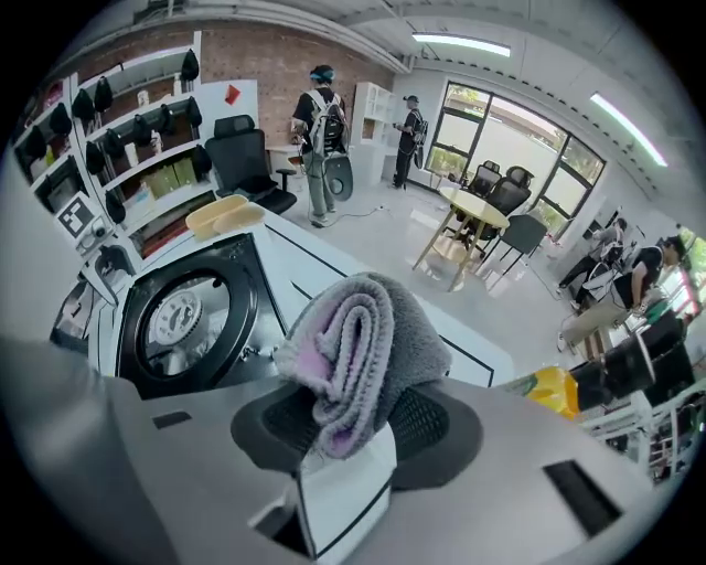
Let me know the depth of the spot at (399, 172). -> ~3.060 m
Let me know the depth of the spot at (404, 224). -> ~2.168 m
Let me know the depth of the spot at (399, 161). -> ~2.924 m
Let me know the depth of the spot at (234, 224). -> ~0.340 m
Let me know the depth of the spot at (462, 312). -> ~1.343 m
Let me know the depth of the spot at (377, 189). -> ~2.943 m
